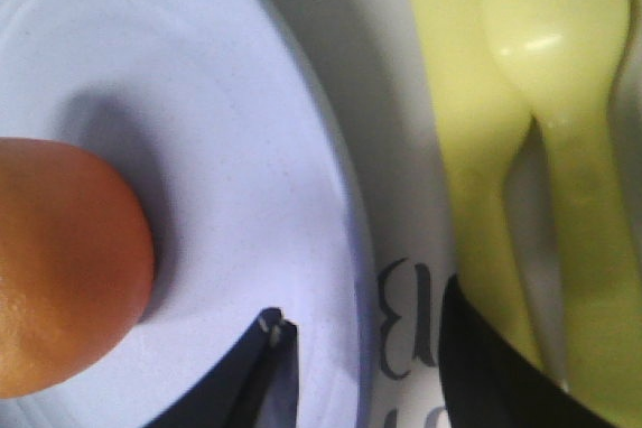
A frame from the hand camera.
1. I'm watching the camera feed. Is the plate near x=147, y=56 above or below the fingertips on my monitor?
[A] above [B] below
A
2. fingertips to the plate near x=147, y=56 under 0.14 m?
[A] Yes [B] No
A
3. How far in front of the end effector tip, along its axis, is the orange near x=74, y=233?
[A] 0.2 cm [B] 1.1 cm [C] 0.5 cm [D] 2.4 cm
D
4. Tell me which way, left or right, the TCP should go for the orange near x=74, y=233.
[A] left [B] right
A
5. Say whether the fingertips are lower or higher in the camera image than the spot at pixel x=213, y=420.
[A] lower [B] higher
B
